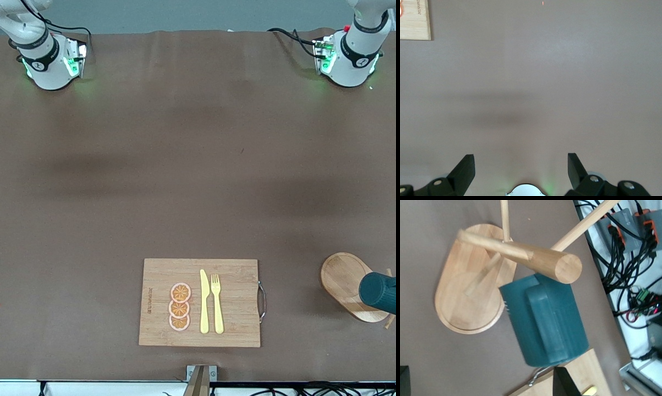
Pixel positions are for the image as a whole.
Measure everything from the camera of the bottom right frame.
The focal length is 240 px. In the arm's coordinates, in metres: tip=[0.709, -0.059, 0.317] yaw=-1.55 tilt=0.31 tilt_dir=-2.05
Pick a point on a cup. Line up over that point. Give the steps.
Cup: at (548, 318)
Where the gripper would land: (446, 285)
Gap right in the image ≈ 0.079 m
Gap up in the image ≈ 0.015 m, ignoring height (the point only appears below the landing spot because of the viewpoint)
Image right, in the arm's axes = (cos(yaw), sin(yaw)) = (cos(-1.55), sin(-1.55)) = (0.021, -1.000)
Image up, in the arm's axes = (-sin(yaw), cos(yaw)) = (1.000, 0.021)
Move = gap right × image right + gap up × image up = 0.079 × (0.021, -1.000) + 0.015 × (1.000, 0.021) = (0.017, -0.079) m
New position = tip + move = (0.709, -0.059) + (0.017, -0.079) = (0.726, -0.138) m
Length of the move = √(0.017² + (-0.079)²) = 0.081 m
Lined up before moving (within 0.02 m)? 0.081 ≥ 0.02, so no
